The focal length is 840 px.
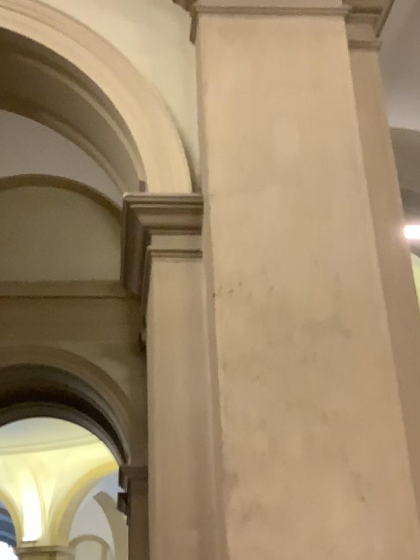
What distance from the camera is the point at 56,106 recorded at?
11.3ft

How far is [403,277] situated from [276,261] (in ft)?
1.56

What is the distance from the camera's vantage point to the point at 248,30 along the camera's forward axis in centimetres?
304

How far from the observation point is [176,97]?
3129 mm

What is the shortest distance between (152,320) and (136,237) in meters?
0.48

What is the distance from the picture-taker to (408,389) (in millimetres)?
2703

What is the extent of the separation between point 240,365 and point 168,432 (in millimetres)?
328

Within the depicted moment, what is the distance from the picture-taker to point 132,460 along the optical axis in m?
2.63

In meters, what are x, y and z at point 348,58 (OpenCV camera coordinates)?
(0.53, -0.85, 3.20)

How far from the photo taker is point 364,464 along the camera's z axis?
243 cm

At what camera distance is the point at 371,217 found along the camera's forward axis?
2811 millimetres

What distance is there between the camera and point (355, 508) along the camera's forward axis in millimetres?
2381

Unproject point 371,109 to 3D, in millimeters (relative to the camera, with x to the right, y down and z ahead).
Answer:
(624, -657, 3236)

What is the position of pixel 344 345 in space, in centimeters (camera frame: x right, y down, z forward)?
(41, 20, 258)

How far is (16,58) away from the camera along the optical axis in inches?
130
